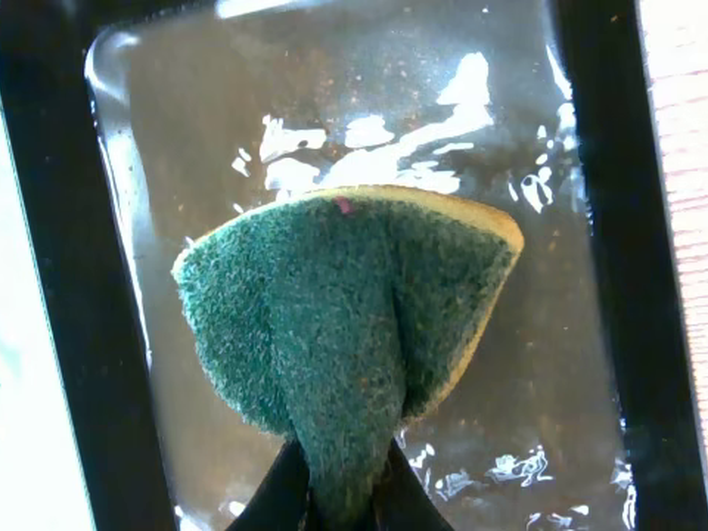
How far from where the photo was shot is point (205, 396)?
0.631ft

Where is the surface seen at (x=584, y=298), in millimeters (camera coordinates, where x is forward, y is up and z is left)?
(172, -12, -82)

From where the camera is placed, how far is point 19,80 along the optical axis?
0.155 metres

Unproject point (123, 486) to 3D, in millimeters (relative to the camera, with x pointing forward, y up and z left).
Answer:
(175, -82, 86)

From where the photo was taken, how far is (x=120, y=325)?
18.5 cm

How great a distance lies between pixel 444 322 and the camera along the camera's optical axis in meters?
0.080

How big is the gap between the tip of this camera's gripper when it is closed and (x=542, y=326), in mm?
108

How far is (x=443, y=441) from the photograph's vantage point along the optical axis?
0.601ft

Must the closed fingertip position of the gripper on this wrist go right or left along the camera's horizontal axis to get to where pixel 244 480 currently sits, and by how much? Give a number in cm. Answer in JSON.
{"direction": "left", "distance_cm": 4.2}

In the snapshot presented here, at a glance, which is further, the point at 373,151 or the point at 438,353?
the point at 373,151

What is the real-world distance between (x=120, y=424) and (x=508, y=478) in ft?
0.486

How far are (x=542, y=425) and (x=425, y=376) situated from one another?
121mm

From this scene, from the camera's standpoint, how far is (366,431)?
0.240 feet

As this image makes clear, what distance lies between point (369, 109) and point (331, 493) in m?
0.138

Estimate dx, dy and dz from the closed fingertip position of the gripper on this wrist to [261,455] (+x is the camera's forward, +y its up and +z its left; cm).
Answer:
(9.7, -4.2, 3.4)

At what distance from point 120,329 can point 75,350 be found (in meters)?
0.022

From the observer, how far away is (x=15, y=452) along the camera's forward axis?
20.6 cm

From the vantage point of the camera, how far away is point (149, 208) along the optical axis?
18.8 cm

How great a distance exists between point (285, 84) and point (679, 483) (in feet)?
0.608

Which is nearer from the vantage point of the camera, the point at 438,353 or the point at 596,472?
the point at 438,353

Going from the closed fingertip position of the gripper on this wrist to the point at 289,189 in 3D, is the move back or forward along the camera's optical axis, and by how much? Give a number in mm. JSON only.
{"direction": "forward", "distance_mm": 86}

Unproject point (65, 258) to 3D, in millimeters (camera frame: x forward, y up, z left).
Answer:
(165, 2, 102)

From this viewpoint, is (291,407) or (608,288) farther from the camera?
(608,288)

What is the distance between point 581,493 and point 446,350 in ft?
0.457

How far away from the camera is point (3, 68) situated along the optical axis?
0.486 feet
